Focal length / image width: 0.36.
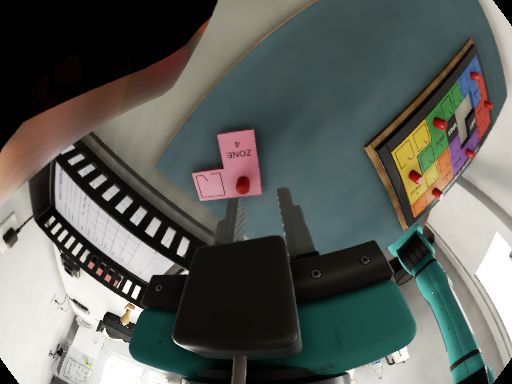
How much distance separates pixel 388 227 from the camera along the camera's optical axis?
24.3cm

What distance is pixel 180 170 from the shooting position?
19.4 cm

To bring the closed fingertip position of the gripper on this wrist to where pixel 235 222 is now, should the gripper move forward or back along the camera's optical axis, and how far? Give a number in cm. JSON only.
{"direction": "back", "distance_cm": 3.3}

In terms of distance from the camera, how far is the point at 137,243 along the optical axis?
26.8 centimetres

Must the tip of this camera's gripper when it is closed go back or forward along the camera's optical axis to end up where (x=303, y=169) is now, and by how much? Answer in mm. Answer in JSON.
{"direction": "forward", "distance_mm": 35}

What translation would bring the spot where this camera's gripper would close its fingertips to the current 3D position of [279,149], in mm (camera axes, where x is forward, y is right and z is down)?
(24, 20, -52)

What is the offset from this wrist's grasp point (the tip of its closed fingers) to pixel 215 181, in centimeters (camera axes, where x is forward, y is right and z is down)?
(3.3, -4.7, -2.0)

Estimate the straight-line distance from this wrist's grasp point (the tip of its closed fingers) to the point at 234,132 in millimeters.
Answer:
70

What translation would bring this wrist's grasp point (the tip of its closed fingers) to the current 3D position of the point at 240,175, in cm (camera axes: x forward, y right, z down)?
(3.0, -2.0, -2.6)

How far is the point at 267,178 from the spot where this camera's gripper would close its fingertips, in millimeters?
48

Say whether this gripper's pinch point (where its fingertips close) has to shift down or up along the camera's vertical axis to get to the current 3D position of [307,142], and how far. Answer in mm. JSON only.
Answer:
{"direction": "up", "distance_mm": 60}

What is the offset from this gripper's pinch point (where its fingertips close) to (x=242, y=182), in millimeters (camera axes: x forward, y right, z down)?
(17, -17, -18)

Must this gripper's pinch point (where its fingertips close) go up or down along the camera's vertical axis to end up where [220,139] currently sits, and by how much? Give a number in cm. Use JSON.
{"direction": "up", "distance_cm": 5.9}

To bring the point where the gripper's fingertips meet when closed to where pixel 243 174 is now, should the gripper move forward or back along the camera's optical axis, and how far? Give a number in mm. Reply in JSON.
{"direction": "forward", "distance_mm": 30}

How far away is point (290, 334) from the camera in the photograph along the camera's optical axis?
29 mm

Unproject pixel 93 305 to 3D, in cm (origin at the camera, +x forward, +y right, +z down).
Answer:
(55.9, -85.4, 59.7)

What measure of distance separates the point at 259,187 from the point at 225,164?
4.4cm

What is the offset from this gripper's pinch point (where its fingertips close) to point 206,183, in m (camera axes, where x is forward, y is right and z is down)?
(0.034, -0.057, -0.018)

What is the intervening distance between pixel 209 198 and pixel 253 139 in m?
0.08

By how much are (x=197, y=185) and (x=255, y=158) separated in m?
0.07
